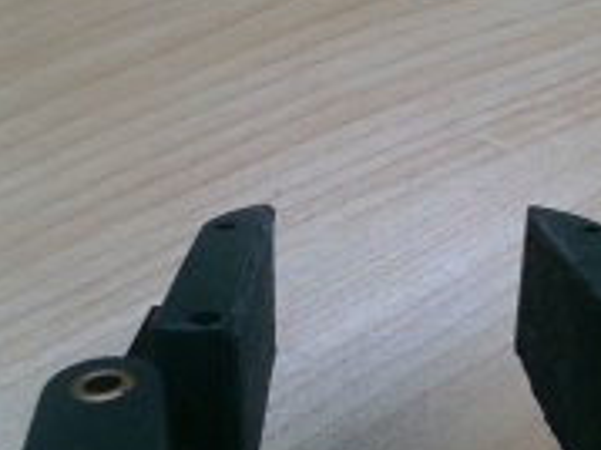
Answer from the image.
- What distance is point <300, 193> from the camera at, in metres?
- Roughly 0.162 metres
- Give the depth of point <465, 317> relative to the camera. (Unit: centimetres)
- Roughly 14.4 centimetres
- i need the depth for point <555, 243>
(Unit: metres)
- Roughly 0.090 metres
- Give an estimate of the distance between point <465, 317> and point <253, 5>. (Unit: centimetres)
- Roughly 10.9 centimetres
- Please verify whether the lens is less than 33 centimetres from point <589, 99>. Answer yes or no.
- Yes
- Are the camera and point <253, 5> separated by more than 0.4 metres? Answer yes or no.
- No
